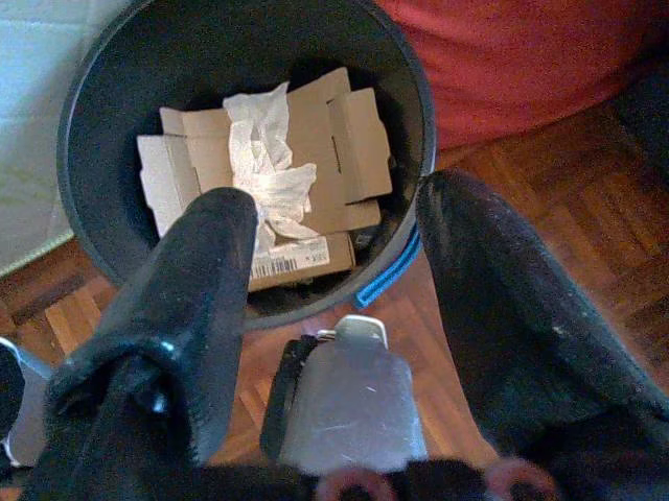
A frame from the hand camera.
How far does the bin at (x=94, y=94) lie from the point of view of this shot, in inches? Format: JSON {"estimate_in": 13.8}
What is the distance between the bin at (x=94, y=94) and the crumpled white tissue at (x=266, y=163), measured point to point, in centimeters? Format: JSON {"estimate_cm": 16.4}
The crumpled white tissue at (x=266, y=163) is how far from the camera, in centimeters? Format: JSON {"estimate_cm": 44.5}
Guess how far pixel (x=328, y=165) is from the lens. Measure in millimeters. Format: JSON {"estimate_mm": 415}
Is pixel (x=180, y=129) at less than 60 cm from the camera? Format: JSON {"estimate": true}
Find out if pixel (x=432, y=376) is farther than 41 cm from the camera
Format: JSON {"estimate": true}
